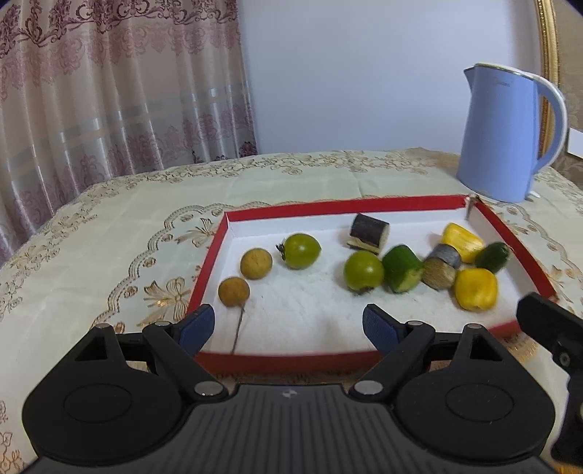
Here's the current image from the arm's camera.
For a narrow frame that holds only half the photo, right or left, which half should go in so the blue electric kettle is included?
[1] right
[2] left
1
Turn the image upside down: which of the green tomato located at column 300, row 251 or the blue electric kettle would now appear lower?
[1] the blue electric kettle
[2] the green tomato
1
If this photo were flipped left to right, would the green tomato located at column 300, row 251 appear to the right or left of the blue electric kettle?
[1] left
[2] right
2
